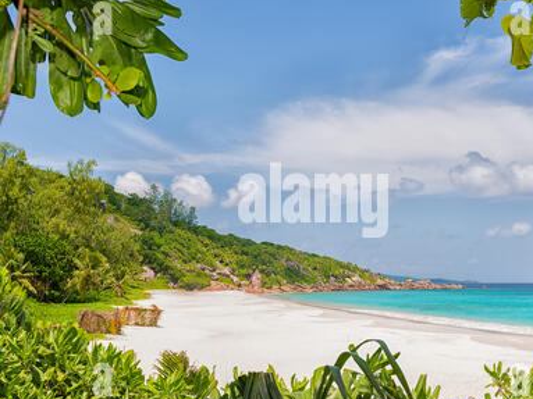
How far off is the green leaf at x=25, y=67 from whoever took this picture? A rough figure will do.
123 cm
